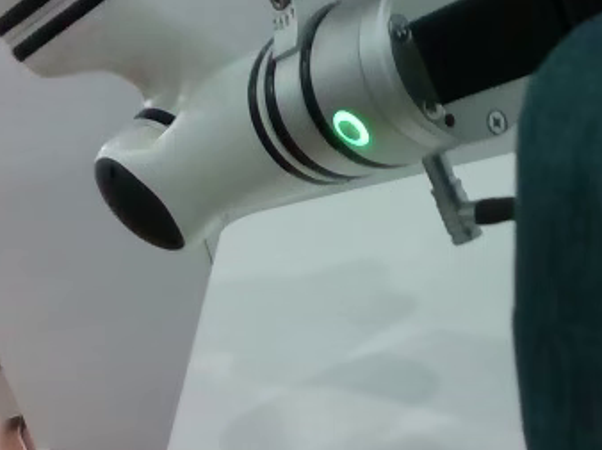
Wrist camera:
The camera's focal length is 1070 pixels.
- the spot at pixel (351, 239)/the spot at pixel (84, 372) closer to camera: spot at pixel (351, 239)
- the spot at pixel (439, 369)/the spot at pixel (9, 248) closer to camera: spot at pixel (439, 369)
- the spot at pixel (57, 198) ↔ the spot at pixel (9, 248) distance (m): 0.11
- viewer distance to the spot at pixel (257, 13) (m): 1.43
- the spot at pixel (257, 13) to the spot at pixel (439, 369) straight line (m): 1.01
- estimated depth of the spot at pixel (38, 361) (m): 1.61
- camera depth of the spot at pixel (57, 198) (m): 1.51
